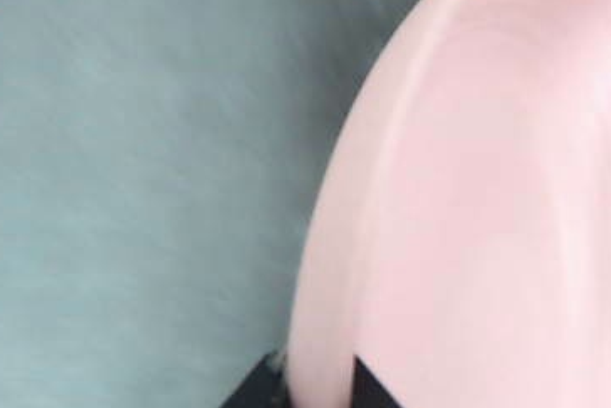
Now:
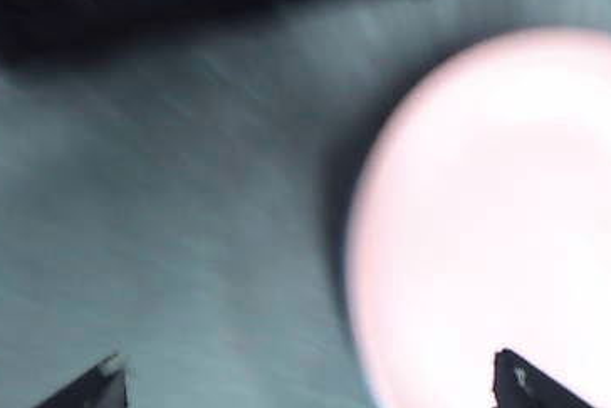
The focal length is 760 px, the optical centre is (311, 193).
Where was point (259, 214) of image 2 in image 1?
out of view
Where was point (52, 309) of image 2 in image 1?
out of view
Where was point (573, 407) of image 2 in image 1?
on the gripper
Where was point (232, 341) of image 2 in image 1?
out of view
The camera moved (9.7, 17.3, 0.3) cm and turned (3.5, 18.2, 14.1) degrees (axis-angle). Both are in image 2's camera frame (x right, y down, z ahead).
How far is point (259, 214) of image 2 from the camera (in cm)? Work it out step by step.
Same point in image 1: out of view, so can't triangulate
Depth by eye ≈ 30.7 cm
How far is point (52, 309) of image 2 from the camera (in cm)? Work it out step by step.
Same point in image 1: out of view, so can't triangulate
Depth by eye ≈ 28.4 cm
